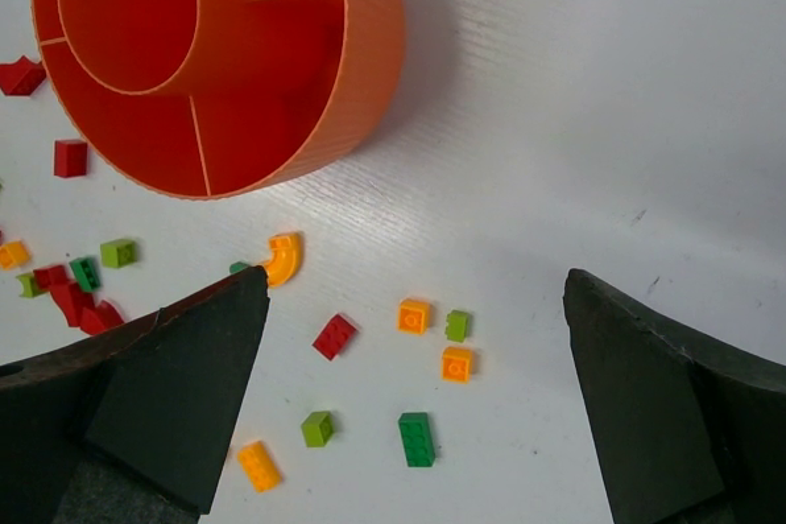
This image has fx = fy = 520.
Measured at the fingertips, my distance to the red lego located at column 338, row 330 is eighteen centimetres.
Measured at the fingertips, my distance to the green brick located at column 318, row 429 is twenty-two centimetres.
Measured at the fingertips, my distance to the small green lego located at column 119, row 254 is twenty-eight centimetres.
